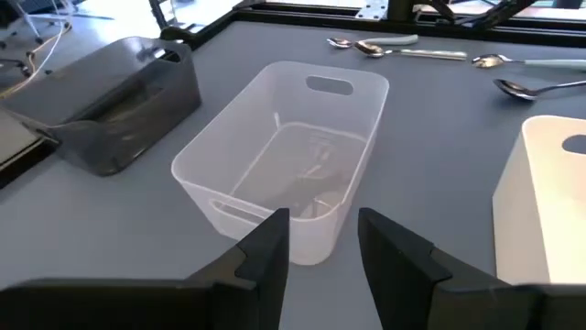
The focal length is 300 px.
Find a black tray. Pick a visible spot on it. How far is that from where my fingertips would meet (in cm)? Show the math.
Where the fingertips would meet: pixel (323, 220), depth ≈ 11.0 cm
Black tray: pixel (110, 101), depth ≈ 43.7 cm
Forward = object depth - fingertip depth = 43.7 - 11.0 = 32.7 cm
Right of the fingertips ≈ -28.5 cm
Down from the fingertips ≈ -11.9 cm
Total distance = sqrt(forward^2 + right^2 + down^2) = sqrt(32.7^2 + (-28.5)^2 + (-11.9)^2) = 45.0 cm
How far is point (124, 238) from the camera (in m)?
0.287
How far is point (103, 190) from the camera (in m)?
0.335
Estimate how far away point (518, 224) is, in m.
0.202
